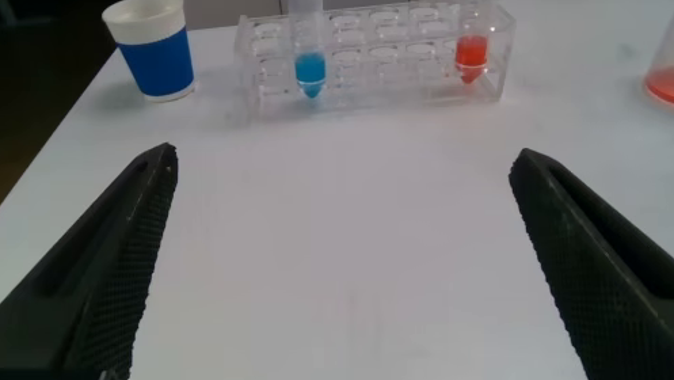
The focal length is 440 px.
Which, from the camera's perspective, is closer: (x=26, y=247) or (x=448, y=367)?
(x=448, y=367)

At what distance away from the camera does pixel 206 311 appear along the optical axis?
262 millimetres

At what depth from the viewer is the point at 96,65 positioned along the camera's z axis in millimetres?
2254

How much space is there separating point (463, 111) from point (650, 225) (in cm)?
16.7

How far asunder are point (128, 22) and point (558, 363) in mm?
413

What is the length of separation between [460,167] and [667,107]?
200 millimetres

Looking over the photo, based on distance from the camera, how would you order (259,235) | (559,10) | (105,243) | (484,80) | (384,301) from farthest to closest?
(559,10), (484,80), (259,235), (384,301), (105,243)

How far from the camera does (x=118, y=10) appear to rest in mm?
412

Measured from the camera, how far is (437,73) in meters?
0.41

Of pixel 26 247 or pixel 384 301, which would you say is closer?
pixel 384 301

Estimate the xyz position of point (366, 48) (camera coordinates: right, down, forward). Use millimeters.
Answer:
(25, -124, 381)

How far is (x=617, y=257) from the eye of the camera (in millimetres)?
82

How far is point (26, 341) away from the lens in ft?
0.20

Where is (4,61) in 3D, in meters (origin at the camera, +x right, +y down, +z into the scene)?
(-1.934, -0.746, 2.369)

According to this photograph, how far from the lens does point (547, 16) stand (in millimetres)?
541

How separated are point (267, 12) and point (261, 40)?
104.4 centimetres

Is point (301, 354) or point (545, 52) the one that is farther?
point (545, 52)

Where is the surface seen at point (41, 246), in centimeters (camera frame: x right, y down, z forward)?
(-21.7, 4.2, 30.6)

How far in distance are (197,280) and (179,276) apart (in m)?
0.01

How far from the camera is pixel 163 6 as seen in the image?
1.403ft

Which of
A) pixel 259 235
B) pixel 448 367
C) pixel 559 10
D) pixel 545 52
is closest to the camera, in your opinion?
pixel 448 367

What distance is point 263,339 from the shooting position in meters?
0.25

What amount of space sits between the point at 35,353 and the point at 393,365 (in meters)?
0.20
